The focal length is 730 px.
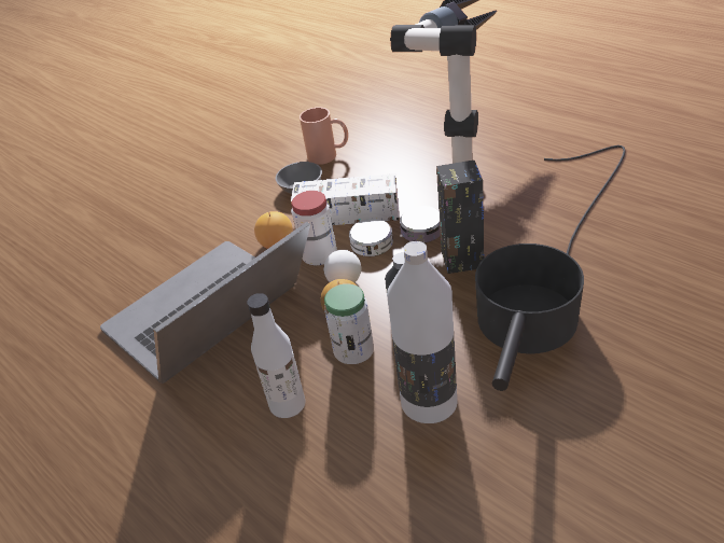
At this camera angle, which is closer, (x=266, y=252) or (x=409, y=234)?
(x=266, y=252)

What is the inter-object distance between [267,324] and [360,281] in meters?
0.369

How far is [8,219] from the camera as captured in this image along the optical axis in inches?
66.94

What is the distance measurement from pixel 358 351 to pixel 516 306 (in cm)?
29.4

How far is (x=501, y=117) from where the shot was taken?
1.766m

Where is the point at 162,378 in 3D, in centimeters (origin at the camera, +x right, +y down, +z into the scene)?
(-34.0, 18.3, 122.1)

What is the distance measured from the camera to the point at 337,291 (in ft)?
3.855

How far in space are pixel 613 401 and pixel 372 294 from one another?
455 mm

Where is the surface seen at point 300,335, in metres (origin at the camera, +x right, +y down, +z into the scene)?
(-0.111, 0.114, 1.292)

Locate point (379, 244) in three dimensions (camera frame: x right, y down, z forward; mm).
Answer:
(34, -53, 1412)

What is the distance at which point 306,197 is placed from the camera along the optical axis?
1.371 m

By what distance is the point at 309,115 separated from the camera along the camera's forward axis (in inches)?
66.80

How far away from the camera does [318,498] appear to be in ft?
3.414

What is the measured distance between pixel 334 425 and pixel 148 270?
58.3cm

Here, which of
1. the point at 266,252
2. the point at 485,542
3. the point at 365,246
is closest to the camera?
the point at 485,542

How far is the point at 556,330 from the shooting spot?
1.170m

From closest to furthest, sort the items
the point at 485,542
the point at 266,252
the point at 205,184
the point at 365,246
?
the point at 485,542
the point at 266,252
the point at 365,246
the point at 205,184

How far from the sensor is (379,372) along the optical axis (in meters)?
1.206

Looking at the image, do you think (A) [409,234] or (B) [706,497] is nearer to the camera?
(B) [706,497]

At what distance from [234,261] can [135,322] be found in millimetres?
232

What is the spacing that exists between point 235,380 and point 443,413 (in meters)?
0.359

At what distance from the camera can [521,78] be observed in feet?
6.239
